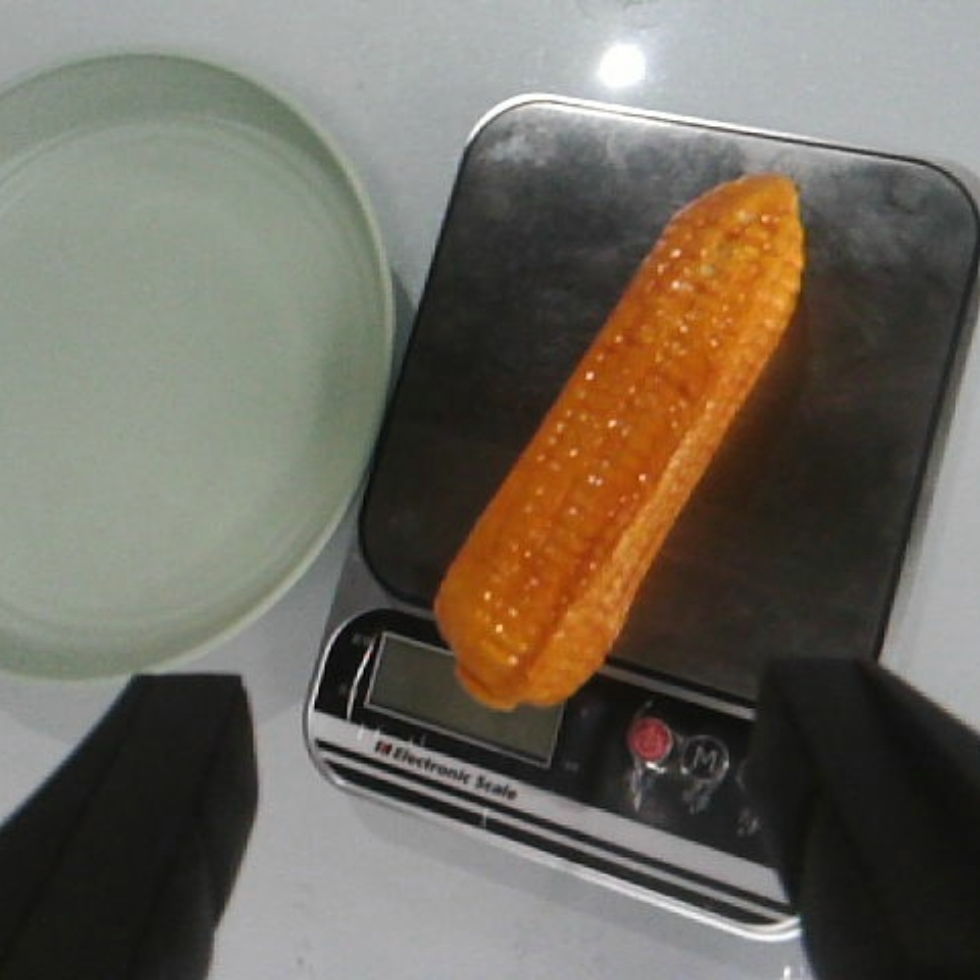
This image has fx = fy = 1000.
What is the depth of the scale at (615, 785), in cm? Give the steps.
Real span ≈ 19.8 cm
Opposite edges: (542, 857), (744, 131)
Apparent span = √((744 - 542)² + (857 - 131)²) = 754 px
Distance from the camera = focal length × real span / apparent span = 1000 × 19.8 / 754 = 26.3 cm
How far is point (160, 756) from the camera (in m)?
0.09
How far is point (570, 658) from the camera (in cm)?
22.3
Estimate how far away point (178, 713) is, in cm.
10.0
